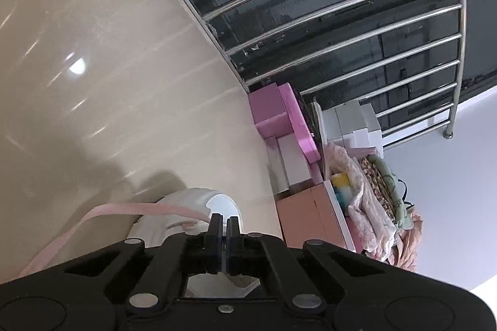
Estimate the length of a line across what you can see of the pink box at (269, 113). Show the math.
Actual size ≈ 16.4 cm
Endpoints: (260, 88), (278, 138)
Apparent size = √((278 − 260)² + (138 − 88)²) = 53 px
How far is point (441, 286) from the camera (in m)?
0.050
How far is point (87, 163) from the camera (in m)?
0.183
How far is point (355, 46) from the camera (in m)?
0.795
